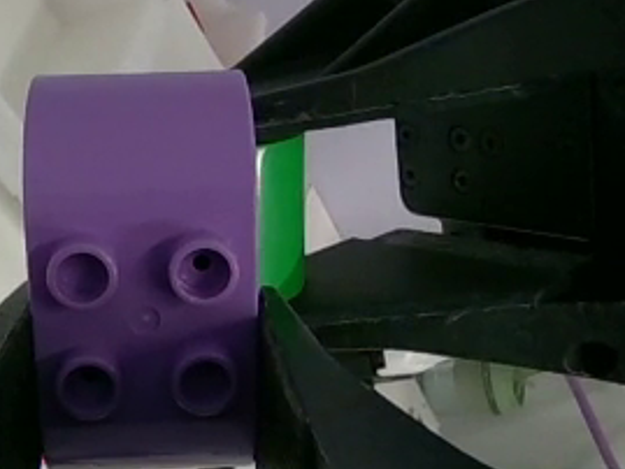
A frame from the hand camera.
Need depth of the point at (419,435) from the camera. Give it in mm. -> 90
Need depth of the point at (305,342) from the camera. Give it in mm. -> 117
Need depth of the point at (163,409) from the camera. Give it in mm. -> 127
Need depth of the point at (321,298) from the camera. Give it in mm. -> 180
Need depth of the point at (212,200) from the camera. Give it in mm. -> 122
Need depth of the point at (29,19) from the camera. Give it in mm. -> 577
